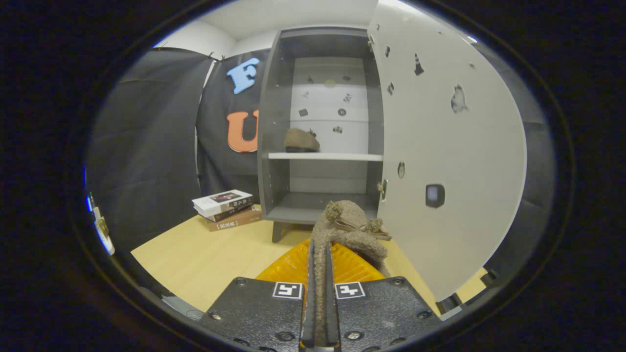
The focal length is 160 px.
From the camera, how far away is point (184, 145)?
0.775m

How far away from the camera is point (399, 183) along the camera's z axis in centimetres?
30.7

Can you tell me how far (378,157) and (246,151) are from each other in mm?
764

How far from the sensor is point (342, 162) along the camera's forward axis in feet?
2.115

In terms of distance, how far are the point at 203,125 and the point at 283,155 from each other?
895 millimetres

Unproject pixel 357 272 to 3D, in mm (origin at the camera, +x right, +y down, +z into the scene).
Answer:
(26, 68, 88)

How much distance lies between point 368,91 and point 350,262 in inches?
29.18

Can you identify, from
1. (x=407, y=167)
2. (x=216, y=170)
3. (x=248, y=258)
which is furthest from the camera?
(x=216, y=170)

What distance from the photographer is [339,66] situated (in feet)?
1.947

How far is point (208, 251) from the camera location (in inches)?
15.23

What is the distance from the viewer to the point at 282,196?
23.08 inches

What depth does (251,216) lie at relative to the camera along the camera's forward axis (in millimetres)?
637

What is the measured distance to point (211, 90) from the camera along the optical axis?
802 millimetres

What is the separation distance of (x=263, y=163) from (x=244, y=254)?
1.079ft

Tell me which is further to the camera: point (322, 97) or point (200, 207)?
point (322, 97)

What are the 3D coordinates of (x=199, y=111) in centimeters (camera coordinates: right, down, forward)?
(-85.8, -59.7, 81.8)

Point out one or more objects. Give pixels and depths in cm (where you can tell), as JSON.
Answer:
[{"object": "fuzzy brown shoe", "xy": [348, 227]}, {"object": "grey shoe cabinet", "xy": [274, 147], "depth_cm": 49.6}, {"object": "wooden floor", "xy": [205, 254], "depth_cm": 36.5}]

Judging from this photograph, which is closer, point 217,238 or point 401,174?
point 401,174
